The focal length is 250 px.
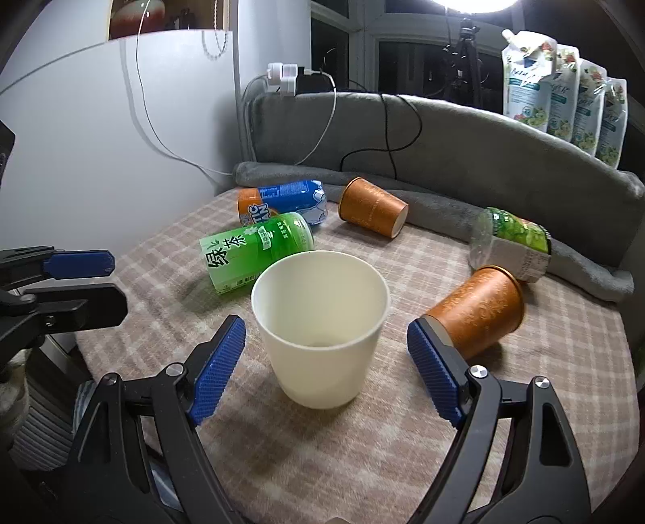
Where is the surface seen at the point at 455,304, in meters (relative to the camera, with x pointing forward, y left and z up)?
(0.170, -0.102, -0.038)

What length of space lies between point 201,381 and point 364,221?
0.985ft

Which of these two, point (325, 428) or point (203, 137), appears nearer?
point (325, 428)

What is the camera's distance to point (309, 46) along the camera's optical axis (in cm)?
57.5

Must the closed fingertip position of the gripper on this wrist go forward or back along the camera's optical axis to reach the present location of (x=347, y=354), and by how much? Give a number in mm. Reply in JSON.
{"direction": "back", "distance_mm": 24}

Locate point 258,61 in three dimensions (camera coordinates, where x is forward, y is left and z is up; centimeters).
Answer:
(46.5, 16.3, 48.3)

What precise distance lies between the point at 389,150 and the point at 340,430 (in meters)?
0.370

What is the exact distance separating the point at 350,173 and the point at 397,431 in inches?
15.28

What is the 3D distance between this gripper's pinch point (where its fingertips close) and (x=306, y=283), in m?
0.039

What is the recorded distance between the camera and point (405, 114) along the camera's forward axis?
0.323 m

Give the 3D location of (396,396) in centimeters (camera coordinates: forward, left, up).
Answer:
(16.2, -5.5, -10.8)

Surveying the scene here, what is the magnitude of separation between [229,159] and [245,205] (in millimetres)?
301

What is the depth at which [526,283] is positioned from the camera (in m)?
0.253

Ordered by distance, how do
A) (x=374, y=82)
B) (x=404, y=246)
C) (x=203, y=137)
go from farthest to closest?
1. (x=374, y=82)
2. (x=203, y=137)
3. (x=404, y=246)

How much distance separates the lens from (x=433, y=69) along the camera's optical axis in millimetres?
787

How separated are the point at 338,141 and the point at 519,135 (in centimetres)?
30.8

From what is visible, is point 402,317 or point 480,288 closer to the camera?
point 480,288

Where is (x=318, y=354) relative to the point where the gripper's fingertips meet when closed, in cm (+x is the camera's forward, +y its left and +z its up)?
(-2.8, 0.4, -0.6)

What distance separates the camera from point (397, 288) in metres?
0.263

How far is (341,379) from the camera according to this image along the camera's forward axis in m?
0.123

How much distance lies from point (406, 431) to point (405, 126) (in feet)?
1.267

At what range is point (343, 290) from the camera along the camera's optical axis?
16.0 centimetres

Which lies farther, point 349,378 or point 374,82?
point 374,82

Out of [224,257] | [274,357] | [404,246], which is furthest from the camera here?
[404,246]

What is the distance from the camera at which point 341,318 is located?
0.556ft

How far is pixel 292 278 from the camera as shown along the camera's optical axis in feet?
0.510

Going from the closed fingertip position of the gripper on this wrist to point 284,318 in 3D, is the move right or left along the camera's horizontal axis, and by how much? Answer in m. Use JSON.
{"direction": "left", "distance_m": 0.027}
